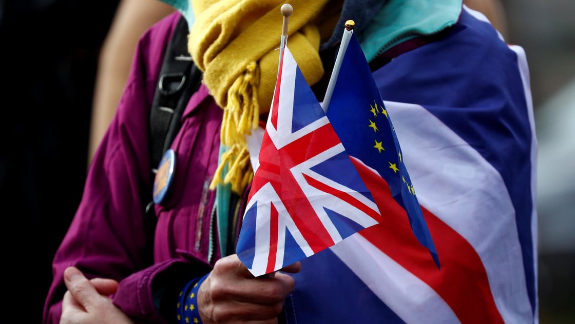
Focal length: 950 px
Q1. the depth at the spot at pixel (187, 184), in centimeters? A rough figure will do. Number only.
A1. 106

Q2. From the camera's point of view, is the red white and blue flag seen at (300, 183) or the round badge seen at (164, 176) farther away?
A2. round badge

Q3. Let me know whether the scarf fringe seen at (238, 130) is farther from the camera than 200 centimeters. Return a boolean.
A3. False

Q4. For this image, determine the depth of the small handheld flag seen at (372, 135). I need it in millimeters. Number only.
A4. 841

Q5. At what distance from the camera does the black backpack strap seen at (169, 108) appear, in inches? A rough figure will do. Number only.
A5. 44

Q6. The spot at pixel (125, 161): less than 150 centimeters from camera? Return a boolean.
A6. True

